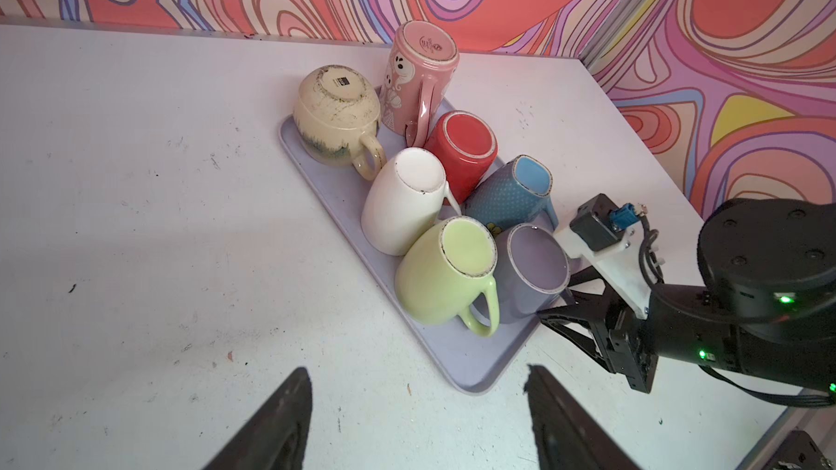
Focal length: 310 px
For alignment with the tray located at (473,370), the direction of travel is right.
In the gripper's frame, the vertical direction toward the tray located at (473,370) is down.
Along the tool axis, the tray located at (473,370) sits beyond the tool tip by 16 cm.
